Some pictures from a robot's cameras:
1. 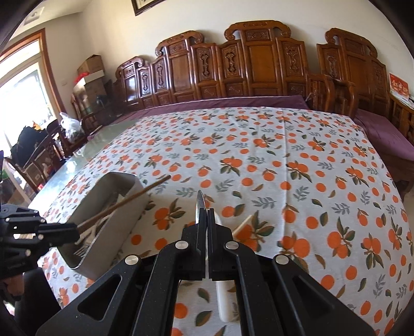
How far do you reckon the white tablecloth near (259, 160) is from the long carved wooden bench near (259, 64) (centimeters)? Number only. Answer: 105
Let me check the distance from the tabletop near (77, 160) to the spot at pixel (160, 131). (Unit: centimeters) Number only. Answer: 49
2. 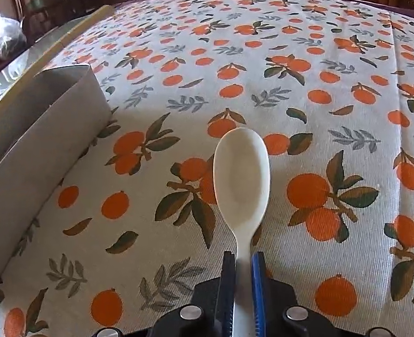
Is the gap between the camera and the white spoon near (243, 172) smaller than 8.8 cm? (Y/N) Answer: N
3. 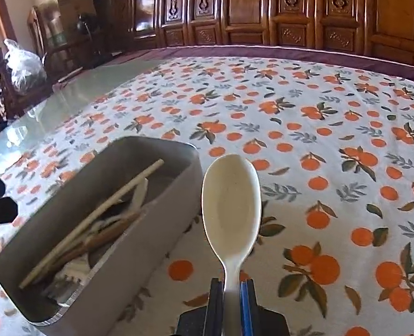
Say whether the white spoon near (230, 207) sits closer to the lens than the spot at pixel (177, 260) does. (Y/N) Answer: Y
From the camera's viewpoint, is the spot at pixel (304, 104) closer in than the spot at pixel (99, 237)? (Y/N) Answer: N
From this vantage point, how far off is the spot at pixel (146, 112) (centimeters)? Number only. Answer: 52
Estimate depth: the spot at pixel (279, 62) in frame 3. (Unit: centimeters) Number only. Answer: 64
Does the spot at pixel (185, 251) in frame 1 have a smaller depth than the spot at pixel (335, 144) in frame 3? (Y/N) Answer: Y
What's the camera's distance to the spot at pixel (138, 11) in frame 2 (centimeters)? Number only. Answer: 58
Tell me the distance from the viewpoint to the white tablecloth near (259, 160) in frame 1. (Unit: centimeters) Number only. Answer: 32
